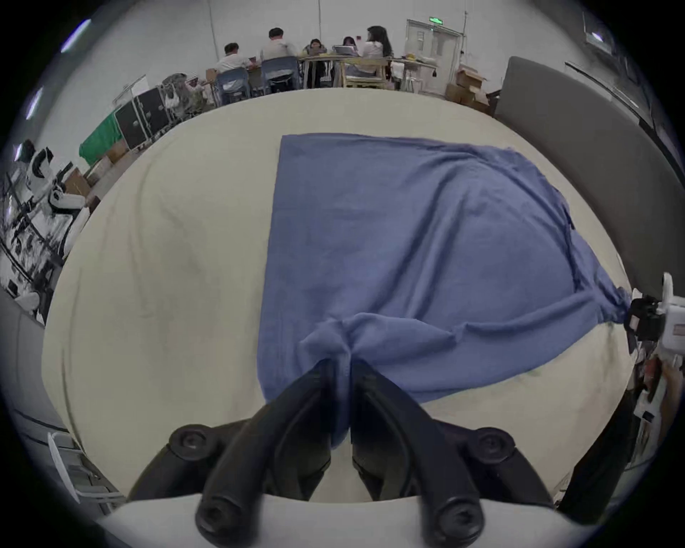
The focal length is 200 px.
<question>Not the pixel distance, the real one: how far is pixel (x=393, y=335) from pixel (x=446, y=379)? I need it in centimetres. A rough figure will do. Digits only.</question>
<answer>7</answer>
<question>Could you check which is nearer to the camera, pixel (x=233, y=293) or pixel (x=211, y=351)?</question>
<answer>pixel (x=211, y=351)</answer>
<question>How far back from the lens is pixel (x=191, y=339)? I need it in centimetres. A rough figure will do. Digits only.</question>
<answer>15</answer>
<question>what depth is pixel (x=353, y=254) at
I need it in centimetres. A rough figure will do. Digits only.</question>
<answer>22</answer>
<question>the depth at pixel (x=478, y=380)? I need it in centimetres. A rough figure will do. Digits only.</question>
<answer>15</answer>
<question>the depth at pixel (x=393, y=335)? I need it in centimetres. A rough figure will do. Digits only.</question>
<answer>16</answer>
